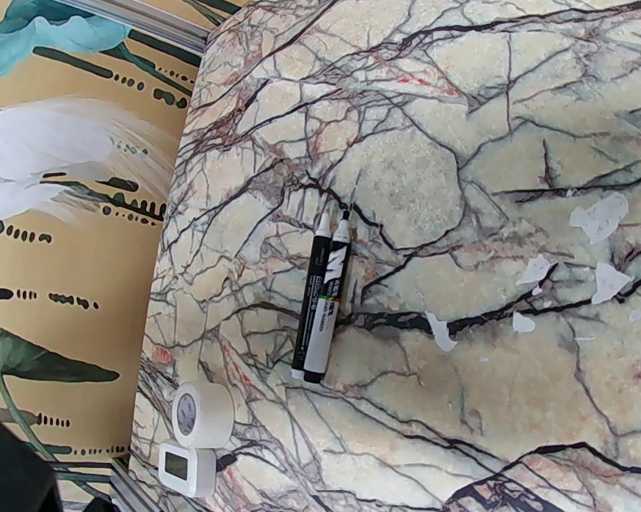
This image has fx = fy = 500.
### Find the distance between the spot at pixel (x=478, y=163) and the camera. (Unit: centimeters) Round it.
30 centimeters.

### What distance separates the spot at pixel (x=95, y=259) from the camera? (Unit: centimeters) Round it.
69 centimeters.

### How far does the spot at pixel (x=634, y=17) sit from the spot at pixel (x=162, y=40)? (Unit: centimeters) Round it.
75 centimeters.

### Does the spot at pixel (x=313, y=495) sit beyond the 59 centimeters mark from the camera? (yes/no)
No.

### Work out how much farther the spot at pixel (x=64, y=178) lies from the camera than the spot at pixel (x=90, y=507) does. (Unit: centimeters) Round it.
51 centimeters.

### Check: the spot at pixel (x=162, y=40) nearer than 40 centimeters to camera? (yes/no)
No.

